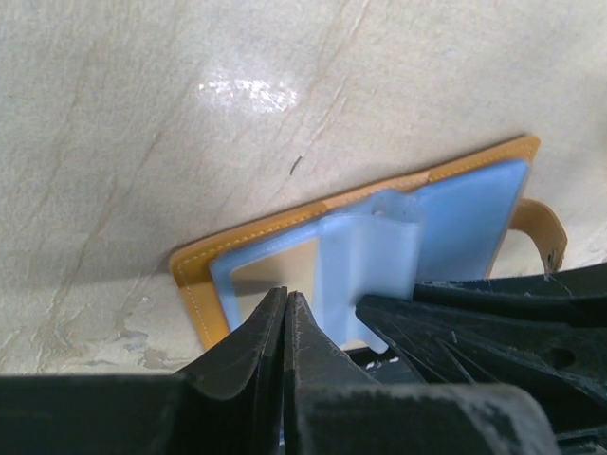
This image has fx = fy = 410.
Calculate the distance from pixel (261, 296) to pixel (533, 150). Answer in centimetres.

It comes to 13.6 centimetres.

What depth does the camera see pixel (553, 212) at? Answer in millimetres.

The camera is 215 millimetres from pixel (553, 212).

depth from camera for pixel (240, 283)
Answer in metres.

The depth is 0.155 metres.

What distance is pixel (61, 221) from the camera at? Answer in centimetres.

Its depth is about 11.4 centimetres.

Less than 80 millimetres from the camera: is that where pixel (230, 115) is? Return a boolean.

False

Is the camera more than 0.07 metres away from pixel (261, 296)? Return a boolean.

True

